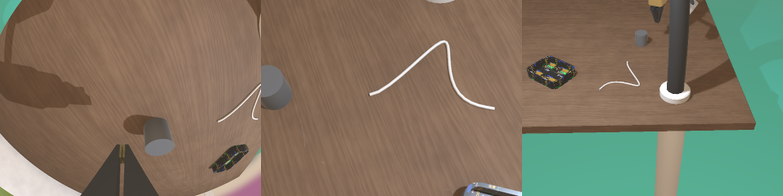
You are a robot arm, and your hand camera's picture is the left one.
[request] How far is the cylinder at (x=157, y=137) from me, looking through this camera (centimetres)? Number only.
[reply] 15.8
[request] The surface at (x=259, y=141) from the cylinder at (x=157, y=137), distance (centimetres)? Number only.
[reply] 50.3
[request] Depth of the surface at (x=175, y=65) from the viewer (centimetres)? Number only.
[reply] 14.7
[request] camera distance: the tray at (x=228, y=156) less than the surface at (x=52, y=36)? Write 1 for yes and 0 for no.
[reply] 0
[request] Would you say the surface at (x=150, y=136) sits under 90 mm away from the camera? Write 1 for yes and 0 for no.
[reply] 0
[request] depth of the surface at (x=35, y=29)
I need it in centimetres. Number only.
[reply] 11.8
